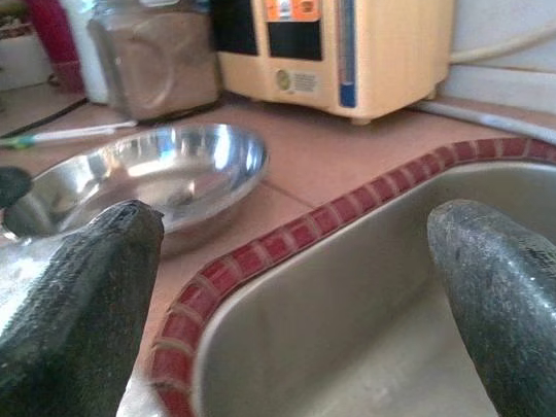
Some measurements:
If I drew a straight line from pixel column 47, row 365 to pixel column 120, row 323, how long would it be?
A. 19 mm
B. 40 mm
=> A. 19 mm
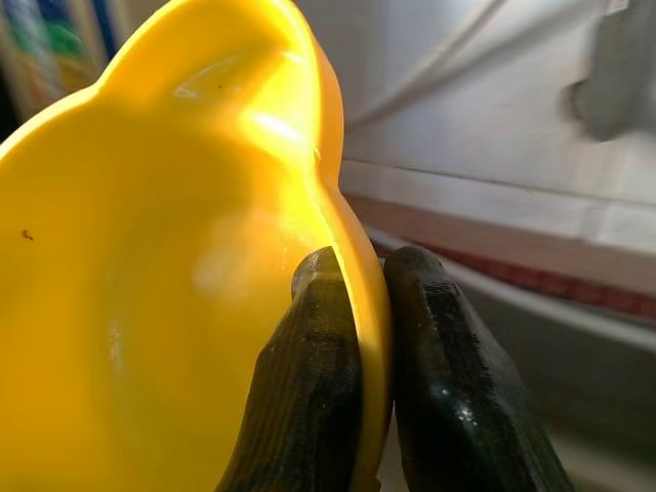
If I drew a straight line from pixel column 632, row 200 to pixel column 316, row 146, how long would it be?
A. 342 mm
B. 177 mm
C. 664 mm
D. 91 mm
=> A. 342 mm
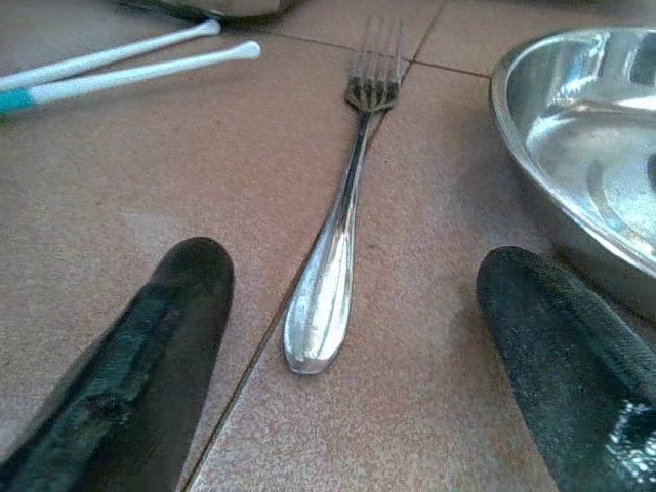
If I drew a straight line from pixel column 363, row 429 to pixel column 129, row 35, how long would it be?
A. 229 mm
B. 81 mm
C. 48 mm
D. 137 mm
=> A. 229 mm
